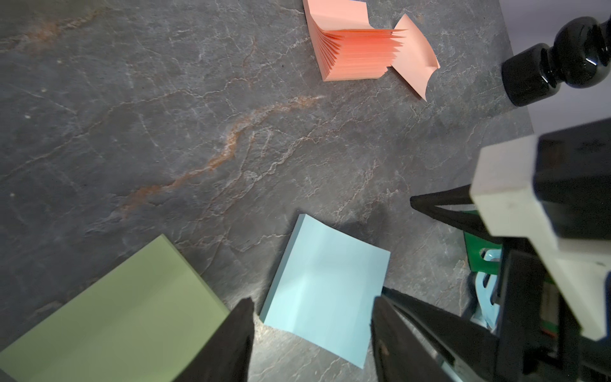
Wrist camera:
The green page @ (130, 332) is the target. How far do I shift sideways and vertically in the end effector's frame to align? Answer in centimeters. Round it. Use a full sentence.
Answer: Aligning the claw with the green page @ (130, 332) in the gripper's frame takes 10 centimeters left and 3 centimeters down.
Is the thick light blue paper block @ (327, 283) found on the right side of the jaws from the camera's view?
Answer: Yes.
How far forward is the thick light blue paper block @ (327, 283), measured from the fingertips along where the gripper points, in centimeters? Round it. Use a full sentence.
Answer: To be level with the thick light blue paper block @ (327, 283), the gripper must still advance 5 centimeters.
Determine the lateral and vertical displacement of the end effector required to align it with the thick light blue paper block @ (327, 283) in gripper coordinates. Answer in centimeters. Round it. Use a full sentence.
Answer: The sideways and vertical offset from the gripper's axis to the thick light blue paper block @ (327, 283) is 1 centimeter right and 4 centimeters down.
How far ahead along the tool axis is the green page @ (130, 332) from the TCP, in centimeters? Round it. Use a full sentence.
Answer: The along-axis distance from the fingertips to the green page @ (130, 332) works out to 1 centimeter.
